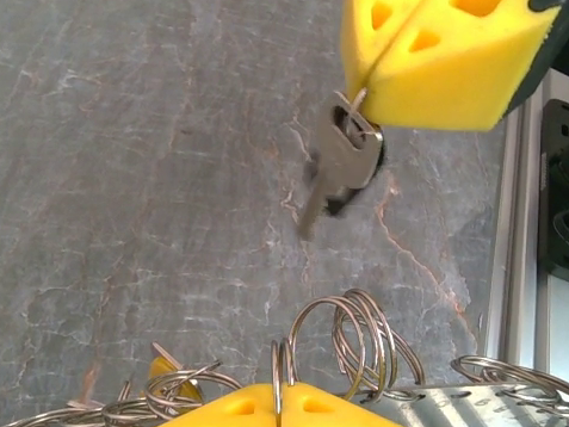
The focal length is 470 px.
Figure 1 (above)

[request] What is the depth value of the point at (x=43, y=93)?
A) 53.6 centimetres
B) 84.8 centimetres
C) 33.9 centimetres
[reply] C
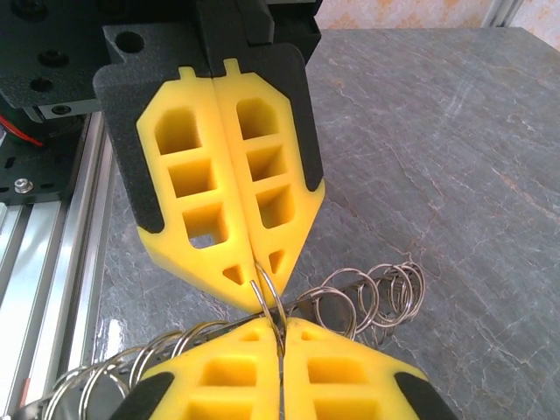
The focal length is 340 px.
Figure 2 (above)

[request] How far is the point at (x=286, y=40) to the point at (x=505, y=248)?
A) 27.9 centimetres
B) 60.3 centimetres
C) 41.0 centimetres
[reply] A
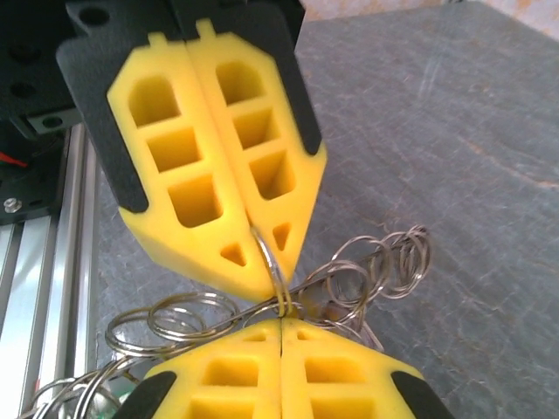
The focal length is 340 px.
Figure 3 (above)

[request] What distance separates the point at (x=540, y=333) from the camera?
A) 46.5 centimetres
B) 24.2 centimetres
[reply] B
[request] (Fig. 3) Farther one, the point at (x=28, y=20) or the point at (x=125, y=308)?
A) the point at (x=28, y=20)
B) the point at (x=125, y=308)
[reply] B
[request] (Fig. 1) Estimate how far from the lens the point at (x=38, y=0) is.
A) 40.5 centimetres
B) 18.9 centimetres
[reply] A
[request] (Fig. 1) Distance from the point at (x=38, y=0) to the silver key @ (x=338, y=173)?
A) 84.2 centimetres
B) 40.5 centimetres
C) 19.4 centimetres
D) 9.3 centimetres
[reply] B
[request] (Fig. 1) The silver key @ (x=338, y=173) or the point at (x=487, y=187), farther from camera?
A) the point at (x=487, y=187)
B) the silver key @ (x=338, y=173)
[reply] A
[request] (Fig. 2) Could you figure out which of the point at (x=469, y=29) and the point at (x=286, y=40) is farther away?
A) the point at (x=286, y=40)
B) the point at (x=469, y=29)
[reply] B
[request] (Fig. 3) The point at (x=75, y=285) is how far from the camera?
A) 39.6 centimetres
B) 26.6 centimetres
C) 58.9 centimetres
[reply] B
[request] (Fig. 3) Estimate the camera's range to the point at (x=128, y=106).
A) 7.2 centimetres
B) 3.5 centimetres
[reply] A
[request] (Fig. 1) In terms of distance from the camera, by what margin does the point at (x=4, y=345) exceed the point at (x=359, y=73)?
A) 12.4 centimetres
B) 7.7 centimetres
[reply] A
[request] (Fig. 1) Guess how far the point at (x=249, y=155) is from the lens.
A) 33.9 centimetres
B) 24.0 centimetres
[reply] A
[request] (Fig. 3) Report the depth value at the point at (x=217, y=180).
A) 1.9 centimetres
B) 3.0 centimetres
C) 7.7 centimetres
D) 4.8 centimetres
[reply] C
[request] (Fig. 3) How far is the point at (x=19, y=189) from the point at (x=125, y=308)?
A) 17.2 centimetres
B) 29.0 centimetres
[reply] A
